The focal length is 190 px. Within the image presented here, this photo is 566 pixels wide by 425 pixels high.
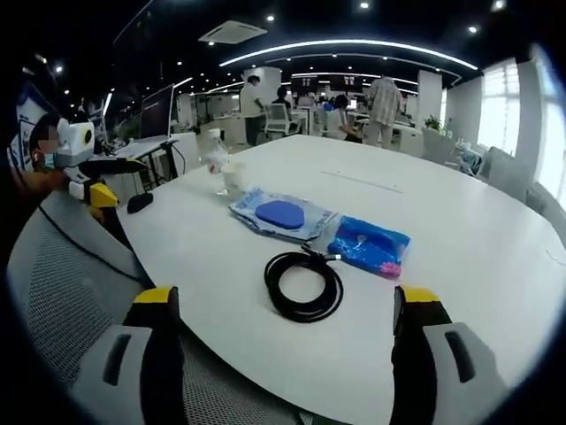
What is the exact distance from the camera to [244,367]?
14.8cm

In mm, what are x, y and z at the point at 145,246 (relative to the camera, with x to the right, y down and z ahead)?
(-299, 78, 310)

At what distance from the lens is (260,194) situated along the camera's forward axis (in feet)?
1.503

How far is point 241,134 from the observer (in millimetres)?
4262

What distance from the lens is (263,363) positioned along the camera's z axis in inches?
6.05

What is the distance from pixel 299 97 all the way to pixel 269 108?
0.862 m

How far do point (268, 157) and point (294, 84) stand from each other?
134.99 inches

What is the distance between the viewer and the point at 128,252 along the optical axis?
10.82 inches

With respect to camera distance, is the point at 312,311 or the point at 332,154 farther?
the point at 332,154

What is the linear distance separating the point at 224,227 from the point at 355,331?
304 millimetres

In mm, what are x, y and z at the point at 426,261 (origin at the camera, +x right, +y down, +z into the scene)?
(256, 94, 261)

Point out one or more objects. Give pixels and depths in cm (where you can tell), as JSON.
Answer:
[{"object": "blue packet", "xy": [370, 247], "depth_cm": 28.6}, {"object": "paper cup", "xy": [233, 176], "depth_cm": 41.7}, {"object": "coiled black cable", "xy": [303, 285]}, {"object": "mesh office chair", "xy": [62, 292]}, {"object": "black mouse", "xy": [139, 202], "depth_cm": 43.2}, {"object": "small water bottle", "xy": [215, 159]}]

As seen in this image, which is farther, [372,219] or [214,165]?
[214,165]

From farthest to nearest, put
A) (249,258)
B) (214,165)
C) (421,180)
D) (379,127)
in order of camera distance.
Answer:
(379,127)
(421,180)
(214,165)
(249,258)

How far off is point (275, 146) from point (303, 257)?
0.796 meters

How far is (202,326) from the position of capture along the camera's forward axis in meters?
0.189

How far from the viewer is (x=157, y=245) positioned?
1.034 feet

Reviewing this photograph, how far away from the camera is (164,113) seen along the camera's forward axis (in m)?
0.598
